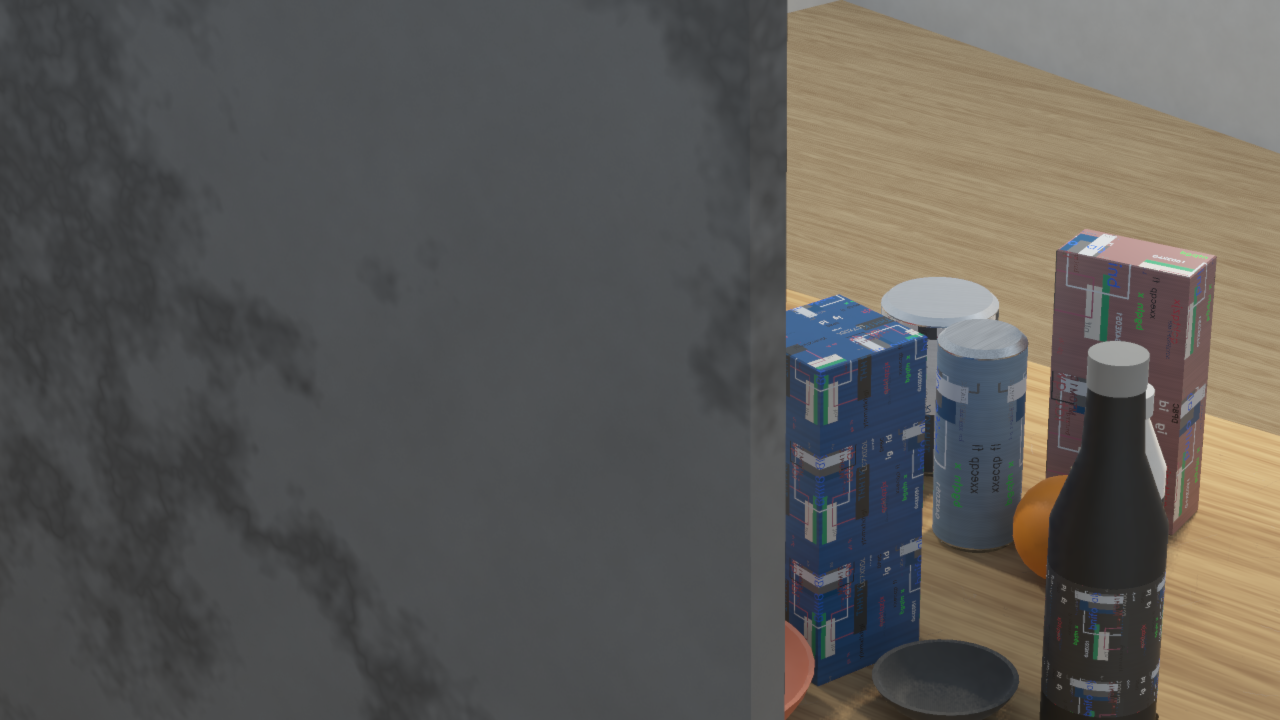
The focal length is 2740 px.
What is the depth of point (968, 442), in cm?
161.7
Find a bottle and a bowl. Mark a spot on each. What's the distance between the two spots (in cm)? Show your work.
Bottle: at (1106, 556), depth ≈ 136.7 cm
Bowl: at (945, 680), depth ≈ 150.9 cm
Gap across the image ≈ 10.1 cm
Depth gap = 150.9 - 136.7 = 14.2 cm
Straight-line distance = √(gap across the image² + depth gap²) = √(10.1² + 14.2²) = 17.4 cm
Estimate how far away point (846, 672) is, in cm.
152.3
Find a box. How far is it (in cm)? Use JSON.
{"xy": [1150, 316], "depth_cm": 161.8}
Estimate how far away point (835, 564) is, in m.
1.489
